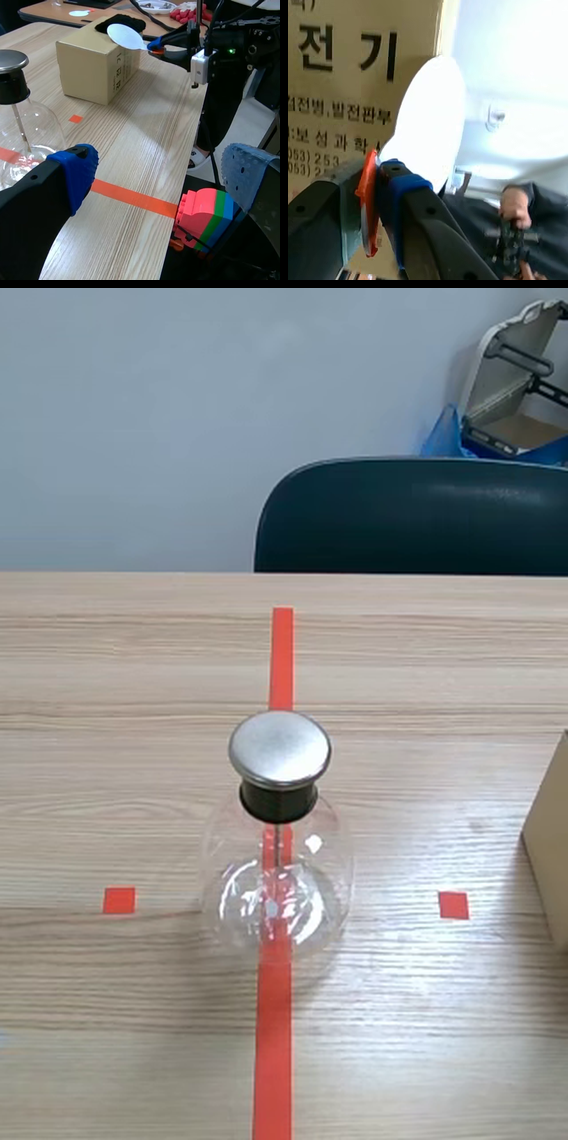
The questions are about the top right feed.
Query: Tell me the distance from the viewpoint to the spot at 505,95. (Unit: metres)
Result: Around 2.77 metres.
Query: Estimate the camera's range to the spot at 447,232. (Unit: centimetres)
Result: That's 7 centimetres.
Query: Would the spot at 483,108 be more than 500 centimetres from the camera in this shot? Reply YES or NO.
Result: NO
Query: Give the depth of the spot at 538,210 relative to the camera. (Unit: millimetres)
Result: About 1047 millimetres from the camera.
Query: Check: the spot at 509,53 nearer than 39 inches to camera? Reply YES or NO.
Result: NO
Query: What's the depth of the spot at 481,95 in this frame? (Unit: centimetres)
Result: Roughly 287 centimetres from the viewpoint.
